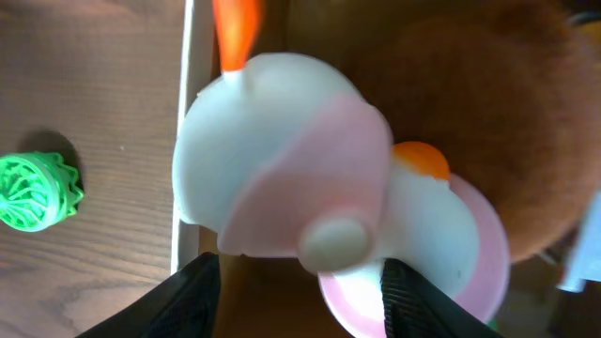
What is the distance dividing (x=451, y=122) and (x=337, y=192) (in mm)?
98

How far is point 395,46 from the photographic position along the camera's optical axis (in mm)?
158

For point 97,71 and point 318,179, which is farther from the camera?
point 97,71

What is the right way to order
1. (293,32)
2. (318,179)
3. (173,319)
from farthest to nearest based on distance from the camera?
(293,32), (318,179), (173,319)

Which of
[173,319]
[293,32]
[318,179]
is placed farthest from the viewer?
[293,32]

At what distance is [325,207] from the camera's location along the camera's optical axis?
0.084 m

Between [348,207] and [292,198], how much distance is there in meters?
0.016

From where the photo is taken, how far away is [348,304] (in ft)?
0.339

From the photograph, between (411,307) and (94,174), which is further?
(94,174)

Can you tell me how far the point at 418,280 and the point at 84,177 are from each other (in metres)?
0.225

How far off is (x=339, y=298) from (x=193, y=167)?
65 mm

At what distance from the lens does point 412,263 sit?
89mm

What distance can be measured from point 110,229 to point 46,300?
9.3 cm

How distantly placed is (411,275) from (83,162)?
0.222 metres

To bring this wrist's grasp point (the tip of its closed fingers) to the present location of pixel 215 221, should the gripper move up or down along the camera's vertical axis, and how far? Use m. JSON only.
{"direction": "up", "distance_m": 0.019}

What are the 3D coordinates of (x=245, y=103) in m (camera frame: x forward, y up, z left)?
(0.082, 0.017, 0.014)

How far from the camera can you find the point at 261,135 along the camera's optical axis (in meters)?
0.083

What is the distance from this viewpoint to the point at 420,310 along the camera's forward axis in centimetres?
6.7

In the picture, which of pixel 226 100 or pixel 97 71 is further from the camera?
pixel 97 71

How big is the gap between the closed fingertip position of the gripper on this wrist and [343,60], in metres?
0.121

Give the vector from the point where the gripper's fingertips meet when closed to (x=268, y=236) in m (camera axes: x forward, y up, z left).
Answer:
(-0.007, 0.015, 0.008)

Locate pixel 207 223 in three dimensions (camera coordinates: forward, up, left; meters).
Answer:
(0.088, -0.016, 0.026)

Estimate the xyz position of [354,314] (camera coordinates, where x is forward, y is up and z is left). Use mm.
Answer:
(103, -50, -19)

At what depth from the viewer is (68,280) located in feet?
0.759

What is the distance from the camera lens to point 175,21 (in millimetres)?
179

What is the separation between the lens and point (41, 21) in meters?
0.193

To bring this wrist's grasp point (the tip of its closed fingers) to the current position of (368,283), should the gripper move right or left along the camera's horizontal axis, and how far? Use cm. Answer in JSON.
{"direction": "right", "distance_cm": 2.3}
